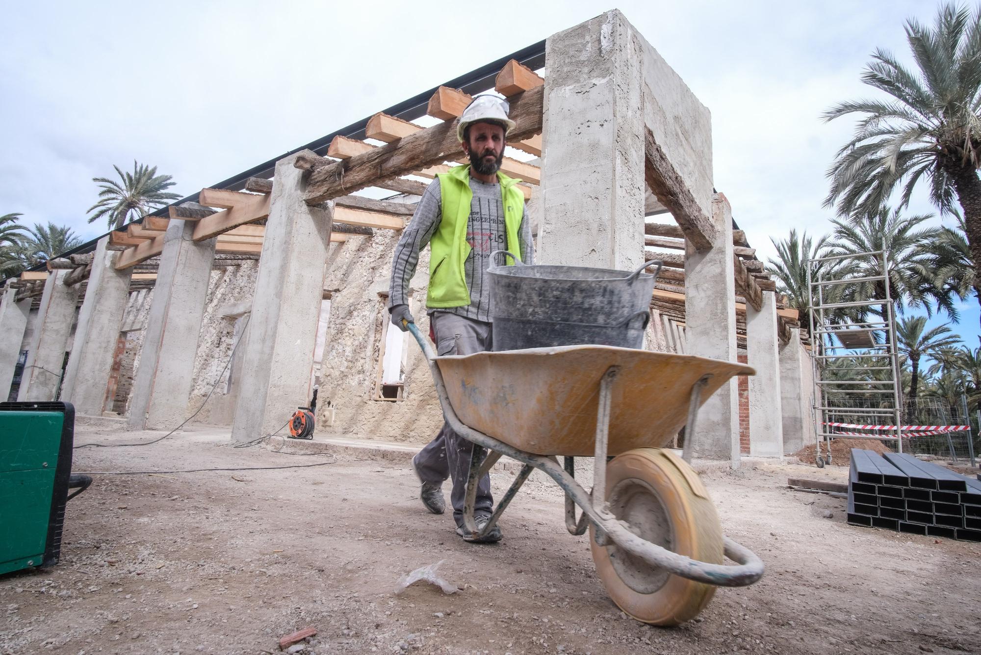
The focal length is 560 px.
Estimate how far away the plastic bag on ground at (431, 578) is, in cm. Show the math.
Opposite edges: (394, 592), (457, 588)
Actual span ≈ 19.4 cm
Apparent span = √((457 - 394)² + (592 - 588)²) = 63 px
Distance from the camera = focal length · actual span / apparent span = 560 · 19.4 / 63 = 172.4 cm
